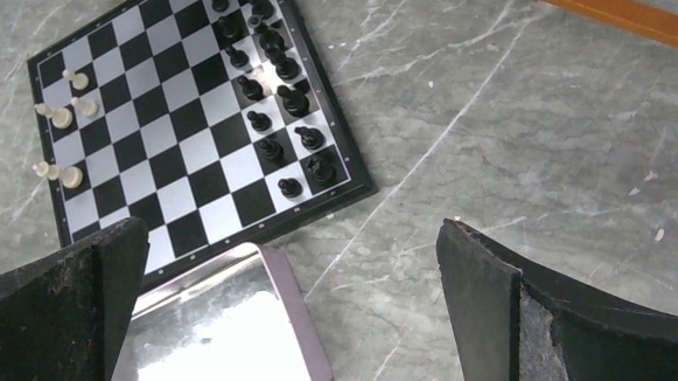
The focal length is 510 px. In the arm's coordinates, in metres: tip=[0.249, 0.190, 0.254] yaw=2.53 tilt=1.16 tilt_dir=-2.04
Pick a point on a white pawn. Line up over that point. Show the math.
White pawn: at (85, 105)
Where the gripper would land: (405, 278)
Error right in the image ≈ -0.285 m
Error up in the image ≈ 0.161 m
Image right, in the arm's axes = (cos(yaw), sin(yaw)) = (cos(2.53), sin(2.53)) = (-0.819, 0.574)
Image up, in the arm's axes = (-sin(yaw), cos(yaw)) = (-0.574, -0.819)
Move = error right × image right + error up × image up = -0.285 × (-0.819, 0.574) + 0.161 × (-0.574, -0.819) = (0.141, -0.295) m
New position = tip + move = (0.249, 0.190) + (0.141, -0.295) = (0.390, -0.105) m
Length of the move = √(0.141² + (-0.295)²) = 0.327 m
Lined up before the move (within 0.02 m)? 0.327 ≥ 0.02, so no
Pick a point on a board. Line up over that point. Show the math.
Board: at (175, 167)
Where the gripper would land: (405, 278)
Error right in the image ≈ -0.191 m
Error up in the image ≈ 0.096 m
Image right, in the arm's axes = (cos(yaw), sin(yaw)) = (cos(2.53), sin(2.53)) = (-0.819, 0.574)
Image up, in the arm's axes = (-sin(yaw), cos(yaw)) = (-0.574, -0.819)
Move = error right × image right + error up × image up = -0.191 × (-0.819, 0.574) + 0.096 × (-0.574, -0.819) = (0.101, -0.188) m
New position = tip + move = (0.249, 0.190) + (0.101, -0.188) = (0.350, 0.002) m
Length of the move = √(0.101² + (-0.188)²) = 0.213 m
Lined up before the move (within 0.02 m)? 0.213 ≥ 0.02, so no
